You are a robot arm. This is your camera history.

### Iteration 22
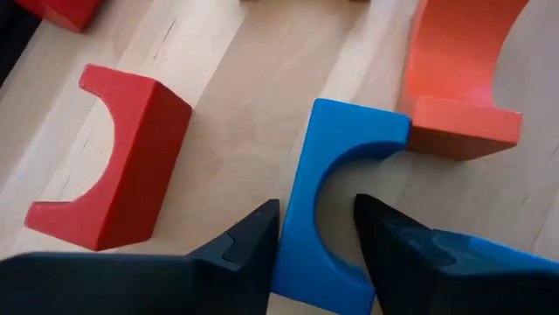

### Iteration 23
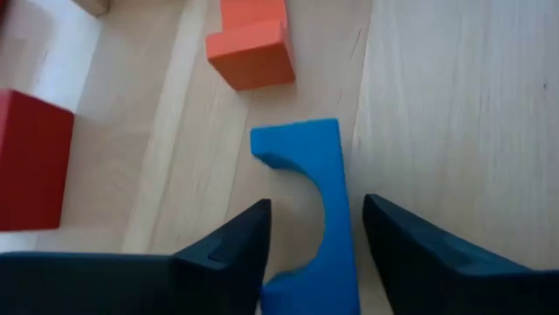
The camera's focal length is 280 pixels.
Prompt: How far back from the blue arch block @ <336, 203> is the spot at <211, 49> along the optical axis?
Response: approx. 0.021 meters

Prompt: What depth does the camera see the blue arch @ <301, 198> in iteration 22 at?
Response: approx. 0.085 meters

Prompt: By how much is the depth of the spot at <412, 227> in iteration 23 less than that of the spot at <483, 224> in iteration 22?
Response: 0.028 meters

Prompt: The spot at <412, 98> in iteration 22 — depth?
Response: approx. 0.097 meters

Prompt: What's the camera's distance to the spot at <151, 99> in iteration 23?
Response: approx. 0.140 meters

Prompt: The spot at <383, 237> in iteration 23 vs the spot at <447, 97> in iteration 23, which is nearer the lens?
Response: the spot at <383, 237> in iteration 23

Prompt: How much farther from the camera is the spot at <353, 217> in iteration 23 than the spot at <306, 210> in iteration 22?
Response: 0.028 meters

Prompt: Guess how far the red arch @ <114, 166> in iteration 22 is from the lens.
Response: approx. 0.093 meters

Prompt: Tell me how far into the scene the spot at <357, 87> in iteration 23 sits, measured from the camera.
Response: approx. 0.121 meters

